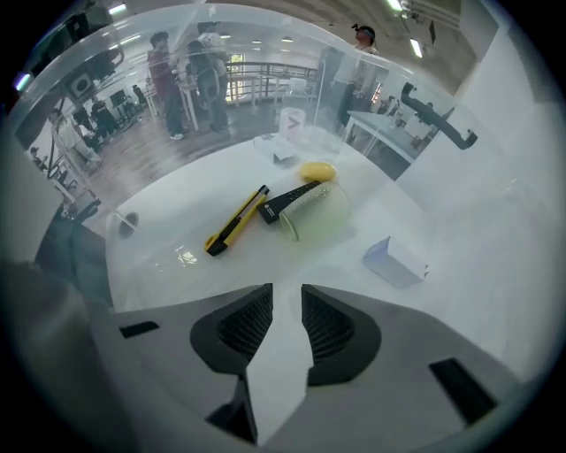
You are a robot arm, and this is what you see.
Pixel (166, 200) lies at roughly 24.3 cm from the camera.
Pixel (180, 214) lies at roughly 23.2 cm from the camera.
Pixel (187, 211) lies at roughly 23.7 cm from the camera.
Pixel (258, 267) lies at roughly 20.5 cm from the camera.
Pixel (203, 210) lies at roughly 24.3 cm from the camera.
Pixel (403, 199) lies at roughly 33.6 cm from the camera.
